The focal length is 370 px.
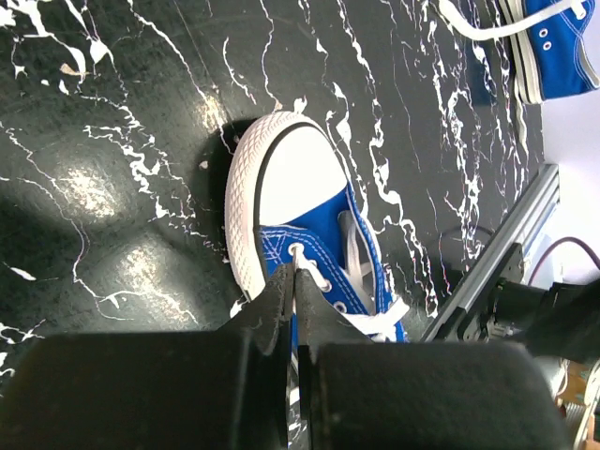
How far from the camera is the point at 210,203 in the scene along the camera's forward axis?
21.8cm

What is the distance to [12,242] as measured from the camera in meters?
0.158

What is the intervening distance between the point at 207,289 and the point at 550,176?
2.152ft

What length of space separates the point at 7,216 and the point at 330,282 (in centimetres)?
16.7

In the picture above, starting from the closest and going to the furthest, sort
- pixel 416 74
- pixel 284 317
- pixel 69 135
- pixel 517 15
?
pixel 284 317 → pixel 69 135 → pixel 416 74 → pixel 517 15

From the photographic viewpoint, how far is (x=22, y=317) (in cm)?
16.4

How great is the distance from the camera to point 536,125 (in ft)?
1.841

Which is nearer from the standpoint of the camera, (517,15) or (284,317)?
(284,317)

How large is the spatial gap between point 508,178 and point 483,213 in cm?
8.7

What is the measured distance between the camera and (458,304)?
475 millimetres

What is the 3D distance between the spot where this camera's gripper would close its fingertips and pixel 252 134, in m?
0.090

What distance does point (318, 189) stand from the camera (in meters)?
0.217

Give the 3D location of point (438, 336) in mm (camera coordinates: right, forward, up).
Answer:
(169, 450, -133)

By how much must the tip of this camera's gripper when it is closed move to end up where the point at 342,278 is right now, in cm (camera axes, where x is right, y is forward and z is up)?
(2.7, 7.5, -1.2)

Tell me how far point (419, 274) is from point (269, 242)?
0.232 metres

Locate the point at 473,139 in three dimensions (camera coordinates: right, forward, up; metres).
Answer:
(0.204, 0.429, 0.105)

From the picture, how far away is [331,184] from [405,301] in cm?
20.4

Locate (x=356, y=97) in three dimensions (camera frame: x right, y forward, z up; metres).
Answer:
(0.044, 0.289, 0.104)

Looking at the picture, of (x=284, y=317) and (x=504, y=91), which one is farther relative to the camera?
(x=504, y=91)

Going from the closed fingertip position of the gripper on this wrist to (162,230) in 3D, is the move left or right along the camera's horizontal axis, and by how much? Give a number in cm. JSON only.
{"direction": "left", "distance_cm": 7.5}

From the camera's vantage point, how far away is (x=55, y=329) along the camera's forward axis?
173 mm

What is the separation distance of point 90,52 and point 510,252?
0.561 meters

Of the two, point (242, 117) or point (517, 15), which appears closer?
point (242, 117)

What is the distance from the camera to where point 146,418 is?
1.17 inches

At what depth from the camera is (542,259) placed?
2.170ft

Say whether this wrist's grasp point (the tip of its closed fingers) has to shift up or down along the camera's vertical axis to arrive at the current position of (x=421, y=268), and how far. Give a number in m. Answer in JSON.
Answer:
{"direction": "down", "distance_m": 0.023}

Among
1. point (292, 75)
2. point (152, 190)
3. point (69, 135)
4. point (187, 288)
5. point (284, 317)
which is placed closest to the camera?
point (284, 317)
